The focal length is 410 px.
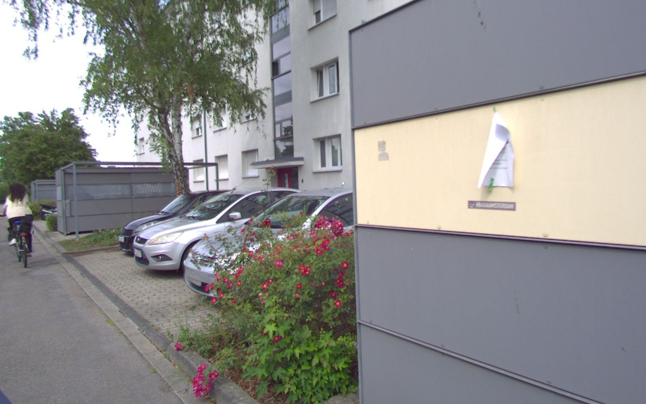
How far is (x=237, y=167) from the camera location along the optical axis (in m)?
21.2

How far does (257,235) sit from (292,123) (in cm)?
1483

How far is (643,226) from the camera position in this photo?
4.34 feet

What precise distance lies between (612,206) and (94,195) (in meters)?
15.9

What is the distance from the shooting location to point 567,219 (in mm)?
1483

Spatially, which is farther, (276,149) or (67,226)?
(276,149)

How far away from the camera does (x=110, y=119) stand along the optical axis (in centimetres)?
1201

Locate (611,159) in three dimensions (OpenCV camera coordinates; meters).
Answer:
(0.98, -0.14, 1.41)

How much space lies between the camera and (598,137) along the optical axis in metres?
1.46

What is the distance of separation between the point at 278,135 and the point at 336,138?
149 inches

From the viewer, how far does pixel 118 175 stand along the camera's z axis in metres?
14.9

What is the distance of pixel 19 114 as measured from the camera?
51343 mm

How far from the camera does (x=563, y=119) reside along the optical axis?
1729 millimetres

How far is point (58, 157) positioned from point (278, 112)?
72.2 ft

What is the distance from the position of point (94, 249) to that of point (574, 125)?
11.3m

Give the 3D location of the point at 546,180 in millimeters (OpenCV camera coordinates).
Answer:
(825, -78, 1530)

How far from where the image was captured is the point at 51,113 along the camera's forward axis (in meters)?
30.7

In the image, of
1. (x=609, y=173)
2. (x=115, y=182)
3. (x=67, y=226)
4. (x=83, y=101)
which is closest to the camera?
(x=609, y=173)

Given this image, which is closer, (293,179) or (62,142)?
(293,179)

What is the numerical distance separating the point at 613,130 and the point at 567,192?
246mm

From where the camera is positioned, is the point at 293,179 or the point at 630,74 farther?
the point at 293,179

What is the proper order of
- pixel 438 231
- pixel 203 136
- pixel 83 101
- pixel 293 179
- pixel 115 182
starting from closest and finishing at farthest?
pixel 438 231
pixel 83 101
pixel 115 182
pixel 293 179
pixel 203 136

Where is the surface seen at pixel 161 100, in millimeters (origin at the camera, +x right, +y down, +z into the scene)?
(-4420, -2686, 10880)
